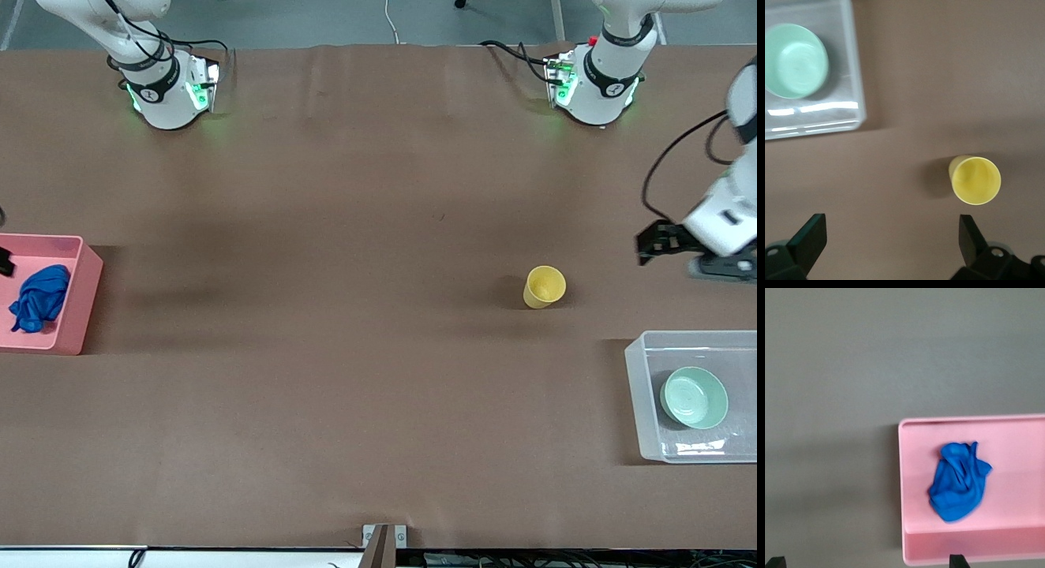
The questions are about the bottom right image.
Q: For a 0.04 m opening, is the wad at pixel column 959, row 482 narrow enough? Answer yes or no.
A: no
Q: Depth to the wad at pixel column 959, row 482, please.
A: Estimated at 49.4 cm.
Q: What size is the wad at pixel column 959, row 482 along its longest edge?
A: I'd say 15.1 cm.
